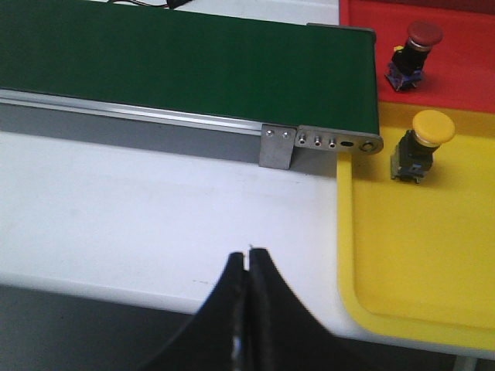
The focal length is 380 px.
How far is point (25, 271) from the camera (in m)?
0.342
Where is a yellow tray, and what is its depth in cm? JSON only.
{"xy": [416, 243], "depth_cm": 36.5}
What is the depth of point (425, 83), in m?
0.485
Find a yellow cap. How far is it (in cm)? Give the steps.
Pixel: (434, 127)
Endpoints: (413, 127), (454, 127)
Apparent size = 454 - 413 = 41 px
Actual size ≈ 3.5 cm
Depth = focal length * actual size / apparent size = 380 * 3.5 / 41 = 32.4 cm
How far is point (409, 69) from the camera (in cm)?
44.9
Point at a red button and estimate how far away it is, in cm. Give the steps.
Pixel: (425, 34)
Endpoints: (408, 33), (442, 33)
Apparent size = 442 - 408 = 34 px
Actual size ≈ 3.6 cm
Depth = focal length * actual size / apparent size = 380 * 3.6 / 34 = 40.2 cm
